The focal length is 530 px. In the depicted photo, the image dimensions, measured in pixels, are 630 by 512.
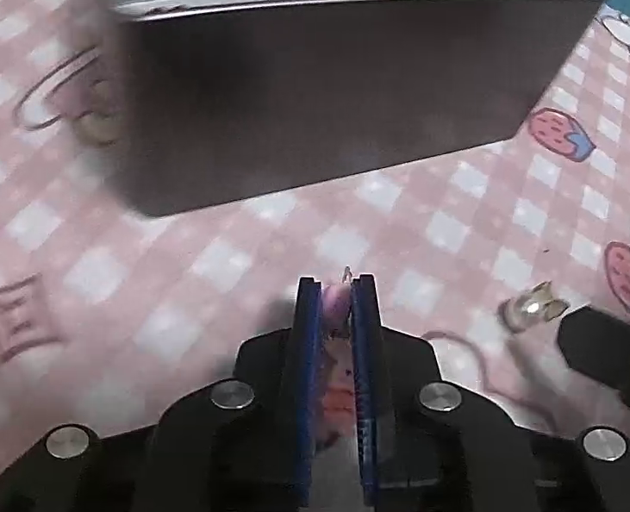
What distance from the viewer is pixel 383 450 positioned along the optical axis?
0.245 feet

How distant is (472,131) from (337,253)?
0.07 meters

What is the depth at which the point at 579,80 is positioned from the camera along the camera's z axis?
0.711 ft

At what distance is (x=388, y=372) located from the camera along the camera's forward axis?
0.293 ft

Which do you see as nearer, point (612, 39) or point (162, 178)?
point (162, 178)

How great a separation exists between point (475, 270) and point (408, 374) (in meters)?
0.08

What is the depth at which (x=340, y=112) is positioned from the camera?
132 mm

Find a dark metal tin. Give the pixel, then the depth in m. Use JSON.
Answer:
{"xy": [339, 91], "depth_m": 0.124}

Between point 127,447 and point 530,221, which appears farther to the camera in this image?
point 530,221

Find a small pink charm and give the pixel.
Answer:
(336,300)

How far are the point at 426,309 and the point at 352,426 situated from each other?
40mm

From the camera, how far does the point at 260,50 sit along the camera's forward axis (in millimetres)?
102

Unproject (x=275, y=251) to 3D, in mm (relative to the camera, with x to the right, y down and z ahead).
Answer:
(-11, -1, 147)

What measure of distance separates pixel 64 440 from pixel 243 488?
0.03m

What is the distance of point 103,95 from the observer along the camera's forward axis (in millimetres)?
158

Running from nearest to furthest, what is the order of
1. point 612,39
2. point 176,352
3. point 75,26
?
point 176,352, point 75,26, point 612,39

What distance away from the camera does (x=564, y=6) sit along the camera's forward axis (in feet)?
0.41

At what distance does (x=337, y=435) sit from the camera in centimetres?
12.7

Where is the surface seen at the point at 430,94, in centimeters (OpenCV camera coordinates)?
(3.2, -4.4, 13.9)
